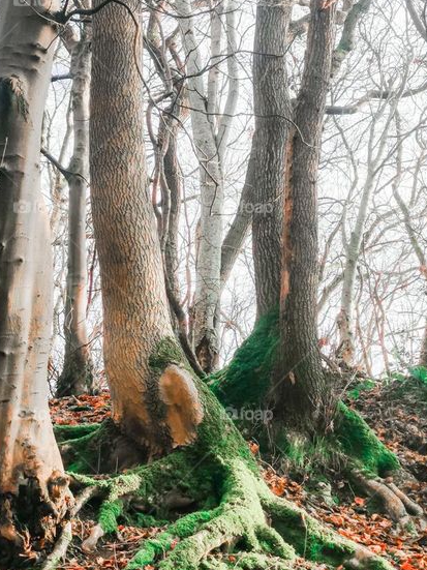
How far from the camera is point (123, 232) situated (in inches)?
271

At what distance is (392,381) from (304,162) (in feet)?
12.9

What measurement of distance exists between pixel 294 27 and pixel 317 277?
593 cm

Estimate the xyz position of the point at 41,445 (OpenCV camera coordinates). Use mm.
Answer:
(-1196, 1125, 5130)

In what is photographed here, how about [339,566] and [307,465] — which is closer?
[339,566]

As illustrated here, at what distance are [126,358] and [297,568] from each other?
2350mm

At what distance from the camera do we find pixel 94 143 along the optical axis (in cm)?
718

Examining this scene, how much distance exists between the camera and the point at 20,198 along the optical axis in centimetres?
501

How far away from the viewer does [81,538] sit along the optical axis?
5232mm

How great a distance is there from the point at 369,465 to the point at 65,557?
3702 mm

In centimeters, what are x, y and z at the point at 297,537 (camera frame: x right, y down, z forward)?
(69, 209, 597)

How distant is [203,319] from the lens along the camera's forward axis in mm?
11613

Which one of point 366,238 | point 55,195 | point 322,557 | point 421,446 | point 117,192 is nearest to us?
point 322,557

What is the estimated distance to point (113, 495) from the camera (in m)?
5.63

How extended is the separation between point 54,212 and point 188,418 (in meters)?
11.1

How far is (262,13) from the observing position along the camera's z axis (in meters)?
9.71

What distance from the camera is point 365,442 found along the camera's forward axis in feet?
25.4

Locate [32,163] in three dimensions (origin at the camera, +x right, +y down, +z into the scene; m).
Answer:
(-1.21, -0.80, 5.10)

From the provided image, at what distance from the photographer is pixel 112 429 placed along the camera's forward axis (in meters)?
6.68

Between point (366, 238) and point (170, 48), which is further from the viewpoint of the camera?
point (366, 238)

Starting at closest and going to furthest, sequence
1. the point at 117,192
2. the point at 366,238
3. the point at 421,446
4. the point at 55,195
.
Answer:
the point at 117,192
the point at 421,446
the point at 55,195
the point at 366,238

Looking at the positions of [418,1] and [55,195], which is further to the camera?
[55,195]

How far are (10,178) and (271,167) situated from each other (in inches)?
178
